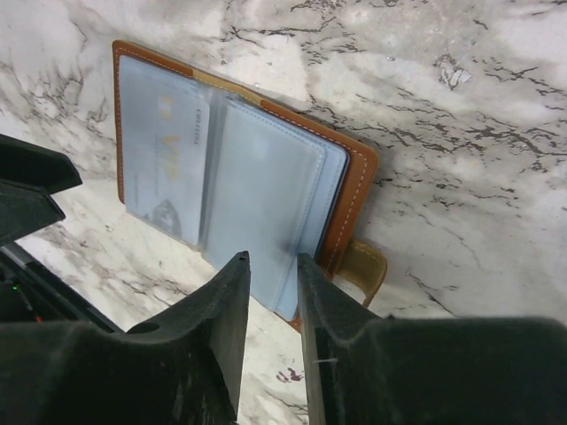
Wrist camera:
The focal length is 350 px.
### How far do you reckon the spot at pixel (147, 135) is from the spot at pixel (515, 314)?
A: 13 cm
B: 19 cm
C: 10 cm
B

### How far would I have to move to get from the spot at pixel (505, 265) to the spot at pixel (252, 58) in a straight line?
A: 1 cm
B: 6 cm
C: 13 cm
D: 3 cm
C

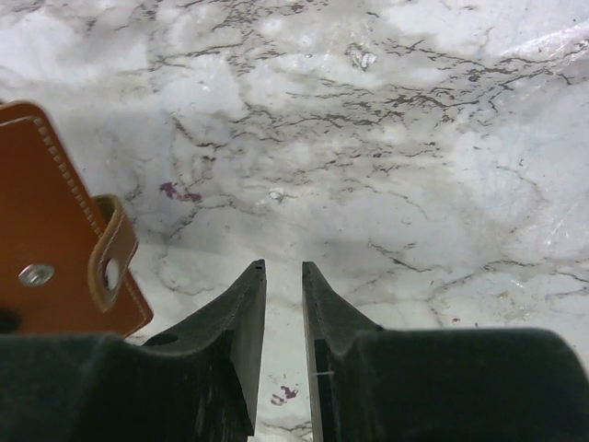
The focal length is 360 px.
### How far do you reckon the spot at pixel (184, 161) is from the spot at pixel (216, 370)?
A: 14 cm
B: 21 cm
C: 33 cm
A

### How far would I have to move to get from the spot at pixel (568, 175) to the spot at pixel (231, 355) in a straight line?
A: 46 cm
B: 14 cm
C: 25 cm
D: 85 cm
B

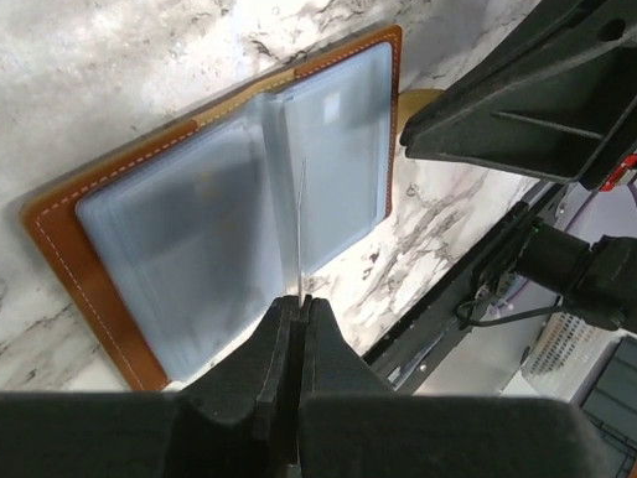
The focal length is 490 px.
### How far do you reckon the spot at pixel (45, 332) is from the spot at pixel (96, 202)?
A: 5 cm
B: 3 cm
C: 2 cm
A

### How far would I have to move to get from the spot at pixel (512, 383) to the spot at pixel (465, 190) in a straight line?
A: 37 cm
B: 178 cm
C: 81 cm
D: 388 cm
C

